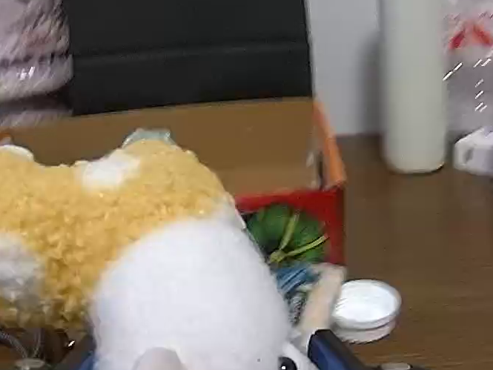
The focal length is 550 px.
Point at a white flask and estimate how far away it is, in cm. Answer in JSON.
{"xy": [412, 54], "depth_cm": 45.9}
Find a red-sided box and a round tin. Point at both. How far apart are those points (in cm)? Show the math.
Red-sided box: at (301, 210), depth ≈ 30.9 cm
Round tin: at (368, 302), depth ≈ 29.0 cm
Difference across the image ≈ 6.1 cm
Depth difference = 30.9 − 29.0 = 1.9 cm
Straight-line distance = √(difference across the image² + depth difference²) = √(6.1² + 1.9²) = 6.4 cm
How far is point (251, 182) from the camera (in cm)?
51.1
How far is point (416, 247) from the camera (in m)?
0.375
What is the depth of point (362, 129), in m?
0.644
